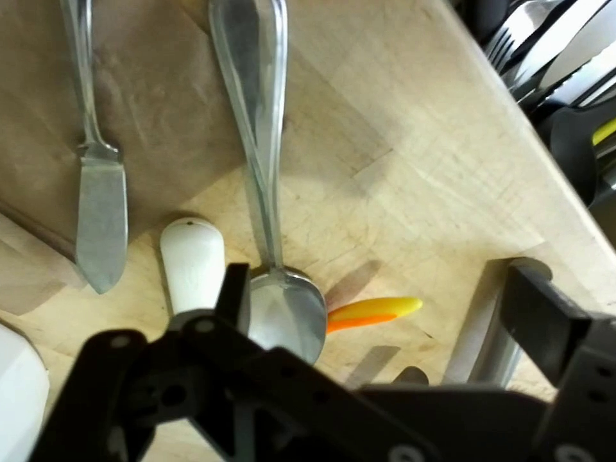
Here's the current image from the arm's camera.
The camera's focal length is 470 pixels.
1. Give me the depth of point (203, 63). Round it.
16 centimeters
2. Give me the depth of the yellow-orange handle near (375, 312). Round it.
24 centimeters
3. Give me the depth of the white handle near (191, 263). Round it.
22 centimeters
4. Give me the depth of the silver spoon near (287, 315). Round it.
26 centimeters
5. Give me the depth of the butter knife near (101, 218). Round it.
20 centimeters
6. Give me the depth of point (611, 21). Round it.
34 centimeters
